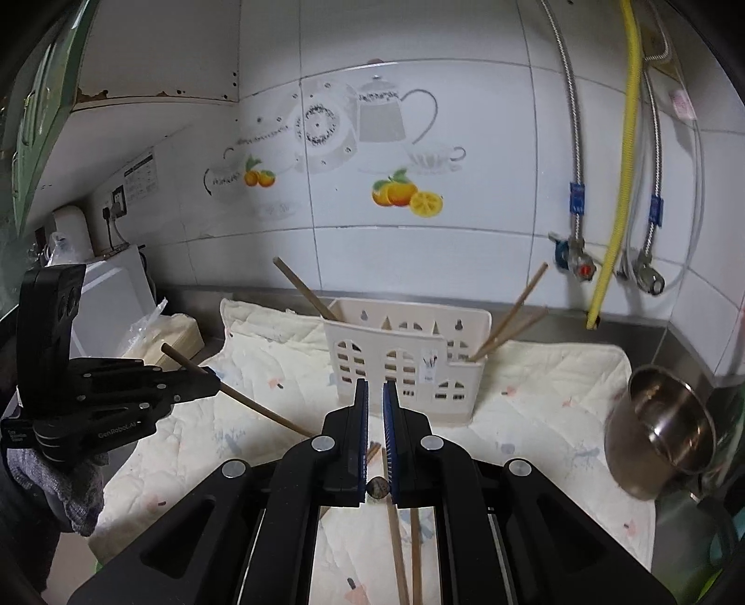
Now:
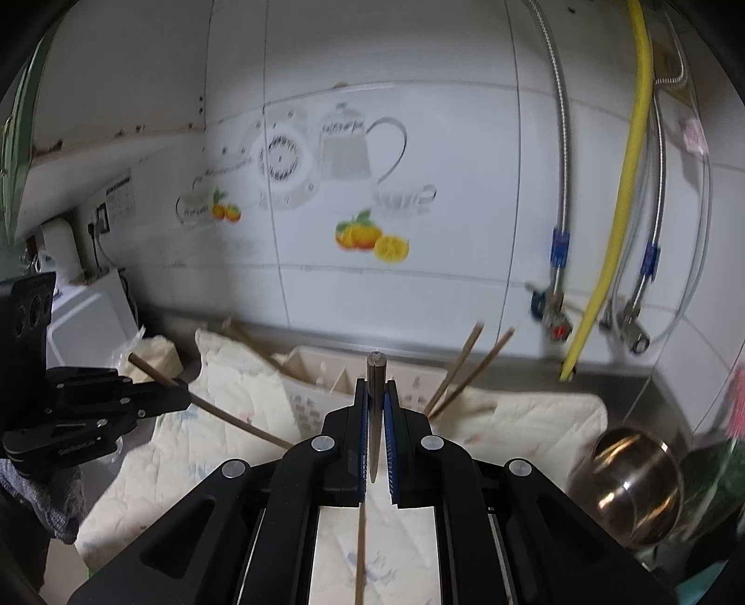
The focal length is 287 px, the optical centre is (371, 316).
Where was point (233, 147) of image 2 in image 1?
[269, 116]
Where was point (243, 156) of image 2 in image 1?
[279, 124]
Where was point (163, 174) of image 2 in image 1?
[191, 148]
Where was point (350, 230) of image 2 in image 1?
[386, 188]
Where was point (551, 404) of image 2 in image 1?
[579, 354]
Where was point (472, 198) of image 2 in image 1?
[498, 157]
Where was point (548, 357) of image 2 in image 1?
[574, 308]
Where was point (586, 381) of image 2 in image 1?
[610, 330]
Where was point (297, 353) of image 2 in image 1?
[338, 303]
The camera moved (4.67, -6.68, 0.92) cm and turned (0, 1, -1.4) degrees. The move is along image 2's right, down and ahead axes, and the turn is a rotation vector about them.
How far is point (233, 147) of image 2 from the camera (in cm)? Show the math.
Match in image 1: (269, 116)
Lens distortion: too large to triangulate
Depth by eye ≈ 34.2 cm
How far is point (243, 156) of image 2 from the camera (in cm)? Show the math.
Match in image 1: (279, 124)
Lens distortion: too large to triangulate
Depth by eye ≈ 34.6 cm
